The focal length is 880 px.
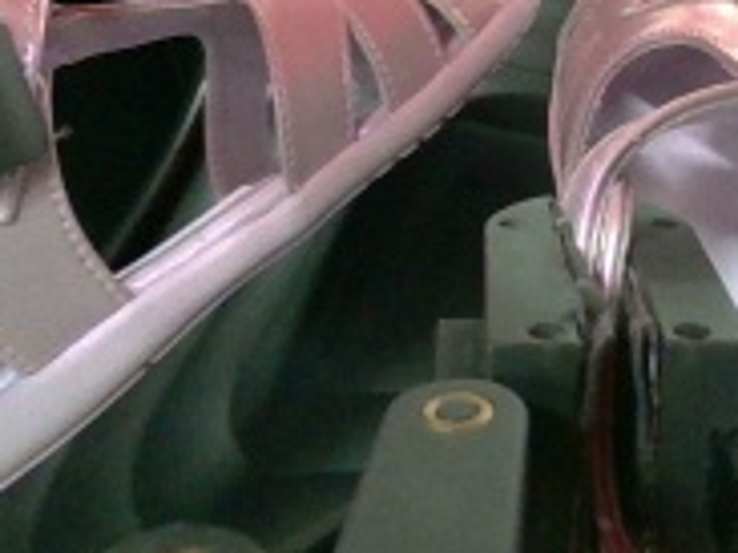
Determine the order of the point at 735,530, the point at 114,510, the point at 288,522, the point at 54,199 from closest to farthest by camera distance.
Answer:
the point at 735,530 < the point at 54,199 < the point at 288,522 < the point at 114,510

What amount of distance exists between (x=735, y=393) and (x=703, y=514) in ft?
0.038

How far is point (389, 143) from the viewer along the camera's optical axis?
17.1 centimetres

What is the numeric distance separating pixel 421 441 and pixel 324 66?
11.1 centimetres

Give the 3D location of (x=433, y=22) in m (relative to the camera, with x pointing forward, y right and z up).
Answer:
(0.176, 0.013, 0.052)

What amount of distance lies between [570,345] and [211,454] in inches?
6.17

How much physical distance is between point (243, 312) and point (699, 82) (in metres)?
0.149

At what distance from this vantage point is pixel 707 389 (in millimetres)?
75

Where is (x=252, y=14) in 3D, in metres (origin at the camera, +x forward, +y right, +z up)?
(0.173, -0.022, 0.051)

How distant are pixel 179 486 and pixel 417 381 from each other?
0.207 ft

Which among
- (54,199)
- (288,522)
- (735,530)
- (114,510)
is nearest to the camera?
(735,530)

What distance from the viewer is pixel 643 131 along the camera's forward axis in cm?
11.1

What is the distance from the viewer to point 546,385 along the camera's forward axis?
80mm

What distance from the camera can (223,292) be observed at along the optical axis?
0.558ft

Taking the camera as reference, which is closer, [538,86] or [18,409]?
[18,409]

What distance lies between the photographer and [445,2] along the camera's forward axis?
175 millimetres

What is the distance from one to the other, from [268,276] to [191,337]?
26 millimetres

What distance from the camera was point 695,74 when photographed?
11.9 centimetres

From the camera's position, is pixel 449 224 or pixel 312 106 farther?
pixel 449 224

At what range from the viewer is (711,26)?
113 mm

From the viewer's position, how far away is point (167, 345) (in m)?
0.169

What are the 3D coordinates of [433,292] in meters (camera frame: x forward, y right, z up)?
(0.217, 0.017, -0.004)

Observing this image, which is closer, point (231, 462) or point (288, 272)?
point (231, 462)
